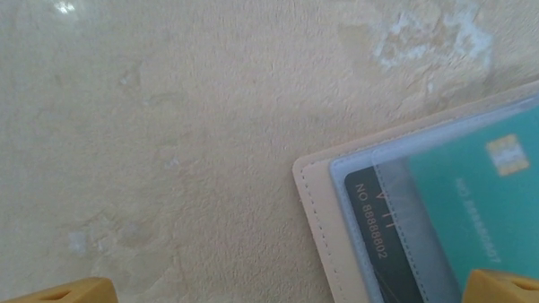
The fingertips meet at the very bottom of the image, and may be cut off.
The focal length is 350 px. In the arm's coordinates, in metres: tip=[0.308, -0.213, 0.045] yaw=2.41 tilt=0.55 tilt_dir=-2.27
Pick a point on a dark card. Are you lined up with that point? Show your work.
Dark card: pixel (386, 262)
Going straight down, the gripper lands at: (287, 266)
Error right in the image ~ 0.034 m
Error up in the image ~ 0.002 m
Image right, in the arm's axes = (cos(yaw), sin(yaw)) = (cos(2.41), sin(2.41)) = (-0.744, 0.668)
Image up, in the arm's axes = (-sin(yaw), cos(yaw)) = (-0.668, -0.744)
Move = error right * image right + error up * image up = 0.034 * (-0.744, 0.668) + 0.002 * (-0.668, -0.744) = (-0.027, 0.021) m
Target = tip + move = (0.308, -0.213) + (-0.027, 0.021) = (0.281, -0.192) m
Length of the move = sqrt((-0.027)**2 + 0.021**2) = 0.034 m
Lined up (within 0.02 m)? 0.034 >= 0.02, so no
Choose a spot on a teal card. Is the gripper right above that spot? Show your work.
Teal card: pixel (489, 208)
Going straight down, the gripper lands at: (287, 266)
Error right in the image ~ 0.068 m
Error up in the image ~ 0.020 m
Image right, in the arm's axes = (cos(yaw), sin(yaw)) = (cos(2.41), sin(2.41)) = (-0.744, 0.668)
Image up, in the arm's axes = (-sin(yaw), cos(yaw)) = (-0.668, -0.744)
Move = error right * image right + error up * image up = 0.068 * (-0.744, 0.668) + 0.020 * (-0.668, -0.744) = (-0.064, 0.031) m
Target = tip + move = (0.308, -0.213) + (-0.064, 0.031) = (0.244, -0.182) m
Length of the move = sqrt((-0.064)**2 + 0.031**2) = 0.071 m
Lined up (within 0.02 m)? 0.071 >= 0.02, so no
